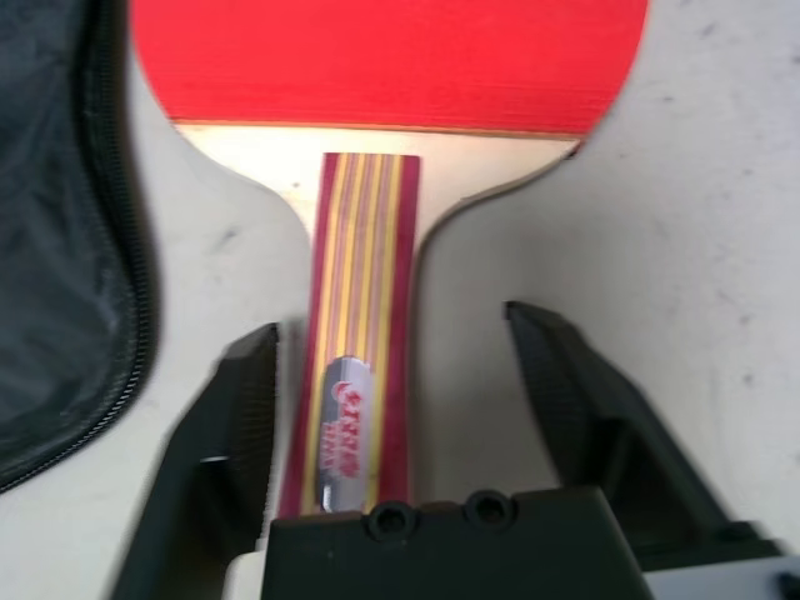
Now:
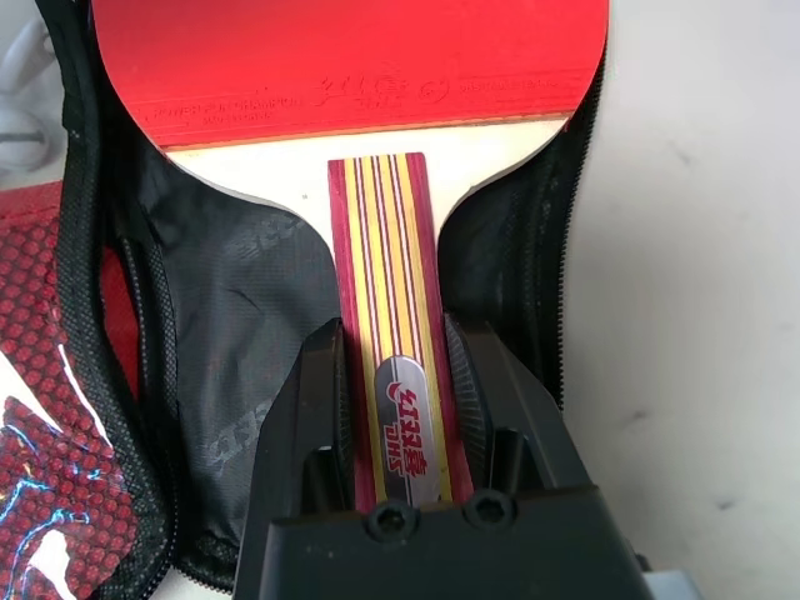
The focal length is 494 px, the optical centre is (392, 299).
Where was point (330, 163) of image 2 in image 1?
moved
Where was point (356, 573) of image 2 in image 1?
on the gripper
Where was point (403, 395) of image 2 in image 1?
moved
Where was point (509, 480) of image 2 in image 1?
on the gripper
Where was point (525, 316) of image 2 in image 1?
[111, 192]
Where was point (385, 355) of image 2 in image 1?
moved
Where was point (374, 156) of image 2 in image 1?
moved
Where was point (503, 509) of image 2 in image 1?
on the gripper
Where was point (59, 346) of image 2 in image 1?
out of view
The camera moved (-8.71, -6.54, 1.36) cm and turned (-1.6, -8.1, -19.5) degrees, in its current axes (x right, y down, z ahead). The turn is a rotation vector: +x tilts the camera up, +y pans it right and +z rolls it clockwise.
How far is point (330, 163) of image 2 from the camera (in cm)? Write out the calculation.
In image 1: it moved, so can't triangulate
Depth by eye ≈ 13.4 cm
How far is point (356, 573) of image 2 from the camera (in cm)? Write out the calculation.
In image 1: it moves with the camera, so can't triangulate
Depth by eye ≈ 5.9 cm
